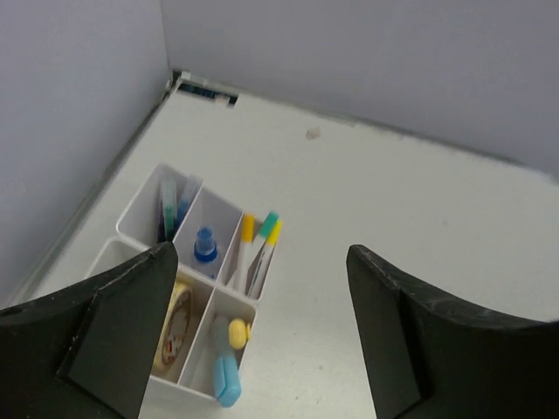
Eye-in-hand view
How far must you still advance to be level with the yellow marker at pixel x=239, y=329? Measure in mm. 52
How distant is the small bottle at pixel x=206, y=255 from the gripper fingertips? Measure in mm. 201
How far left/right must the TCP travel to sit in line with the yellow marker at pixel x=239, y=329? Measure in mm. 30 left
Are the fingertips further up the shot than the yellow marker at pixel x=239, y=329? yes
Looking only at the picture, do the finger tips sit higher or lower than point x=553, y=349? higher
